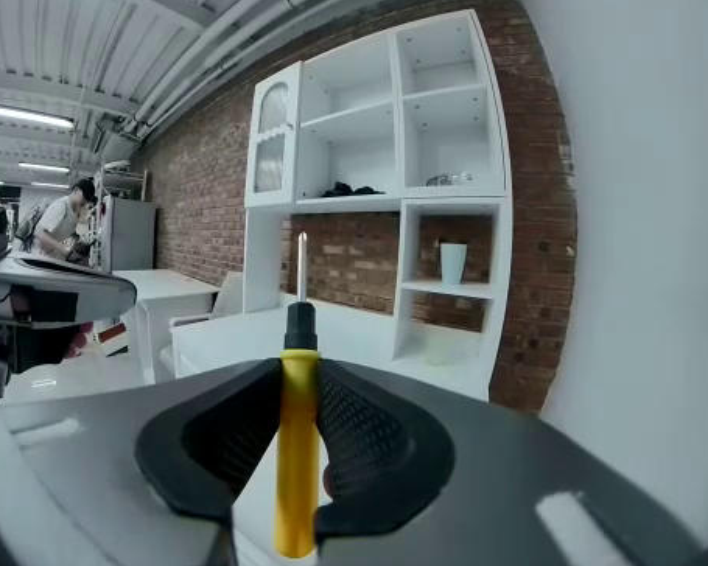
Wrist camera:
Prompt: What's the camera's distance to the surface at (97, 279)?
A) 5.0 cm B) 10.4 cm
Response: B) 10.4 cm

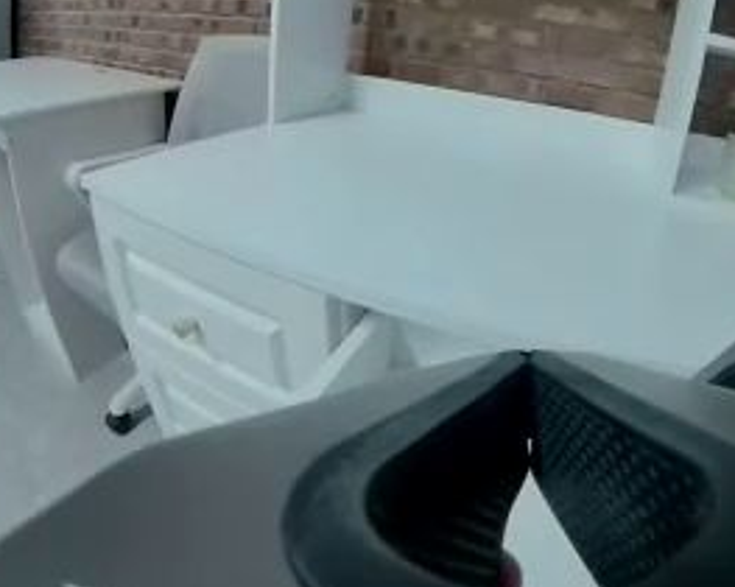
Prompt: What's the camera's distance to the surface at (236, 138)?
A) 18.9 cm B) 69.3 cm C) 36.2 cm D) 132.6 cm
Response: B) 69.3 cm

